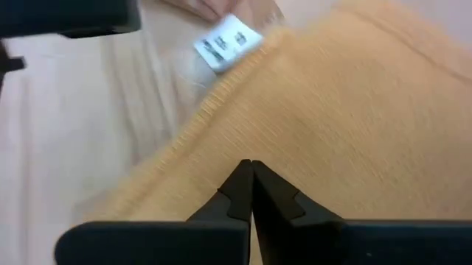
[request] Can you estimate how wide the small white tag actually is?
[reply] 37 mm.
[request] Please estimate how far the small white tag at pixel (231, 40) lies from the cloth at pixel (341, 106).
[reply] 83 mm.
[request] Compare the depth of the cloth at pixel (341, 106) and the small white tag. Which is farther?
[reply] The small white tag.
